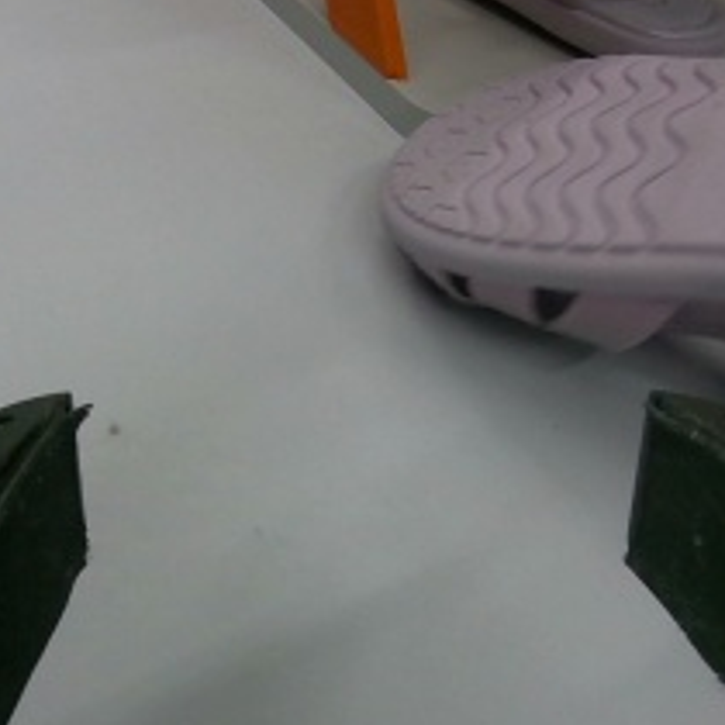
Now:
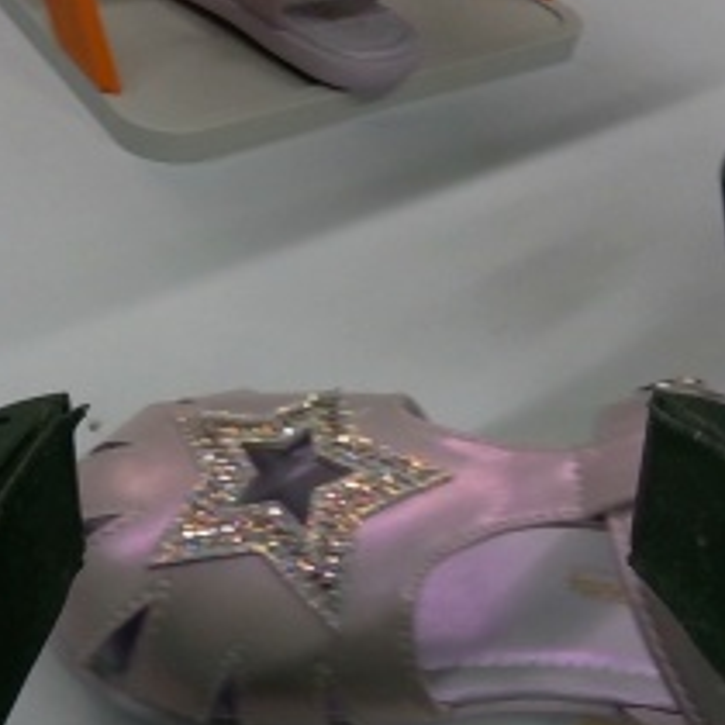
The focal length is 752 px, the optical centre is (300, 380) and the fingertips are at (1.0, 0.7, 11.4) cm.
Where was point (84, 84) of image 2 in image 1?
[361, 70]
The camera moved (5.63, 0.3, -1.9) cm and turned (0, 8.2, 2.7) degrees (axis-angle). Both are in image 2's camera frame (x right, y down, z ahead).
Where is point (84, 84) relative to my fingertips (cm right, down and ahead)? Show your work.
Match in image 1: (361, 70)
Lens distortion: small
With the camera's turn undone = (361, 70) rotated by (0, -8.2, -2.7) degrees = (239, 70)
Parallax in x = 239 - 84 = 155 px
Pixels from centre = 239 - 300 = -61 px
Depth = (focal length * move right - pixels from centre * move ahead) / parallax = (752 * 5.63 - (-61) * (-1.9)) / 155 = (4233.76 - 115.9) / 155 = 4117.86 / 155 = 26.6 cm
Right of the camera = (x - centre x) * depth / focal length = (84 - 300) * 26.6 / 752 = -7.6 cm
Down from the camera = (y - centre y) * depth / focal length = (84 - 380) * 26.6 / 752 = -10.5 cm
From the fingertips = (right, down, depth) - fingertips = (-7.6, -10.5, 26.6) - (1.0, 0.7, 11.4) = (-8.6, -11.2, 15.2) cm
Is that point where the fingertips would close? no
